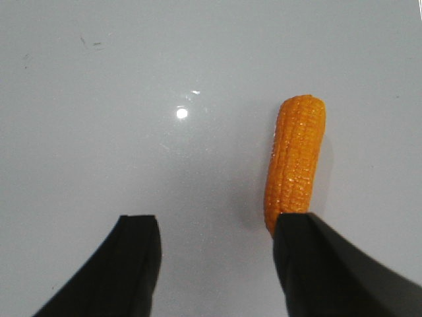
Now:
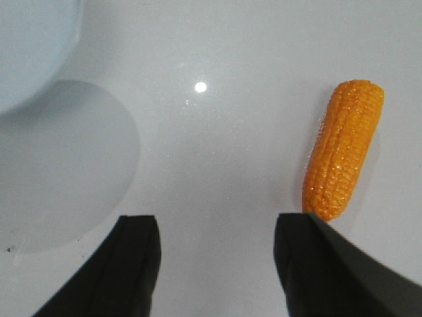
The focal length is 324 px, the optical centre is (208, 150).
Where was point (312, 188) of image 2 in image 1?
[269, 203]
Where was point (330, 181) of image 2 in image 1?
[285, 195]
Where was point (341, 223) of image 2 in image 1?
hidden
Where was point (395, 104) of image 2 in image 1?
[340, 113]
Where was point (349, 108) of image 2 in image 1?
[293, 123]
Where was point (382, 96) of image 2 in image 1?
[322, 107]
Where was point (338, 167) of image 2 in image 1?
[290, 180]
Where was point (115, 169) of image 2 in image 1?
[80, 211]
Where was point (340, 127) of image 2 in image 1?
[288, 142]
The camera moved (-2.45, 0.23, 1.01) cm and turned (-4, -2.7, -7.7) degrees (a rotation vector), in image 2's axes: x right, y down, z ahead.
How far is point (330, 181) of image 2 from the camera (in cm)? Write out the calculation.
In image 1: (285, 195)
Lens distortion: small
With the camera's turn undone = (285, 195) rotated by (4, 2.7, 7.7) degrees = (295, 184)
Shift in x = 295 − 330 = -35 px
Pixels from centre = 295 − 208 = 87 px
Depth = (focal length × move right − pixels from centre × move ahead) ÷ shift = (324 × (-2.45) − 87 × 1.01) ÷ (-35) = (-793.8 − 87.87) ÷ (-35) = -881.67 ÷ (-35) = 25.2 cm
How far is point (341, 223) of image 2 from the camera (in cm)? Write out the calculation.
In image 1: hidden, so can't triangulate
Depth by eye ≈ 28.5 cm
